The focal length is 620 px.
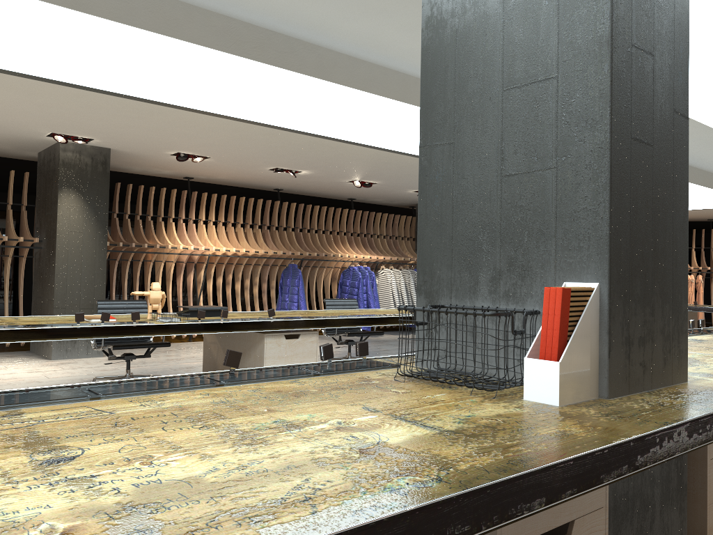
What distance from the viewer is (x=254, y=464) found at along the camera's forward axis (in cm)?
125

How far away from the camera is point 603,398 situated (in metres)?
2.05

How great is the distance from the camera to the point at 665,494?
2298mm

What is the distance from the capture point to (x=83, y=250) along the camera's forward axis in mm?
8015

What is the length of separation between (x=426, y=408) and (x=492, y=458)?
0.51 metres

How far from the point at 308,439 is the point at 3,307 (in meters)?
15.5

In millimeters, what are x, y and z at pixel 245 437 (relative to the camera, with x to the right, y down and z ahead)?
(-261, 426, 1454)

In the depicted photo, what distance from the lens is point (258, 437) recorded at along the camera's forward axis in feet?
4.78

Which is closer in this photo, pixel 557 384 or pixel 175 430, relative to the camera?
pixel 175 430

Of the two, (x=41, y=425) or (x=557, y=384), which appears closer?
(x=41, y=425)

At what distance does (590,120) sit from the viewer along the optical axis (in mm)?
2119

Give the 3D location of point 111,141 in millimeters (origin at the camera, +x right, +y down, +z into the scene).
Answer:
(-3092, -1462, 7799)

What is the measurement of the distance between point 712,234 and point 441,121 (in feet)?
49.5

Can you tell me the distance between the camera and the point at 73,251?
794cm

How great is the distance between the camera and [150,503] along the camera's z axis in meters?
1.03

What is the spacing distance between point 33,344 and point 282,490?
8.55 meters

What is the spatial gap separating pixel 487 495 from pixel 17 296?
625 inches

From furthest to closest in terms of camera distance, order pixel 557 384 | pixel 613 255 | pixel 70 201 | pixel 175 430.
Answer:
pixel 70 201, pixel 613 255, pixel 557 384, pixel 175 430

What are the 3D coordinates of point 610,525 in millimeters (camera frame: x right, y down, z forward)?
(838, 885, 2034)

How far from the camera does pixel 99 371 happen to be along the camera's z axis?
6.96 meters

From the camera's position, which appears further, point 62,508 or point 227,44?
point 227,44

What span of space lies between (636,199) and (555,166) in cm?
30

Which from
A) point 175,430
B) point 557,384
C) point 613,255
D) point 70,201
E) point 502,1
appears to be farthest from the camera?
point 70,201
